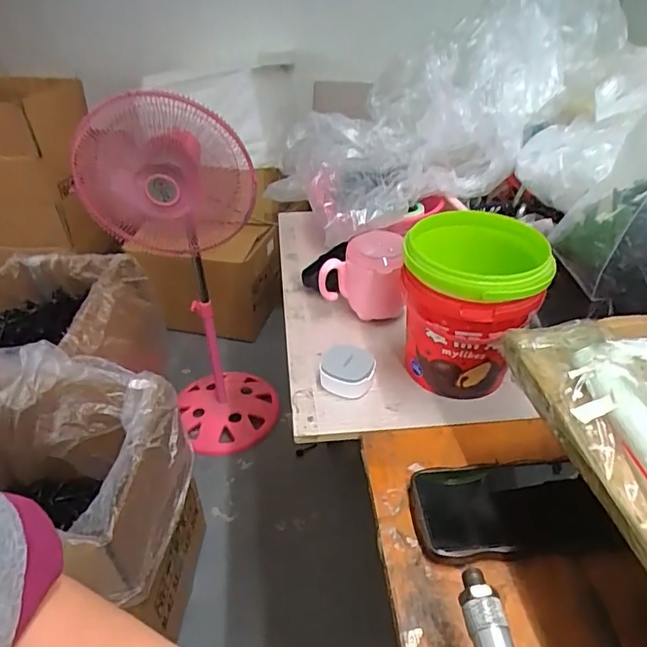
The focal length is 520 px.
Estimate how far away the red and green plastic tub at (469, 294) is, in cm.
53.3
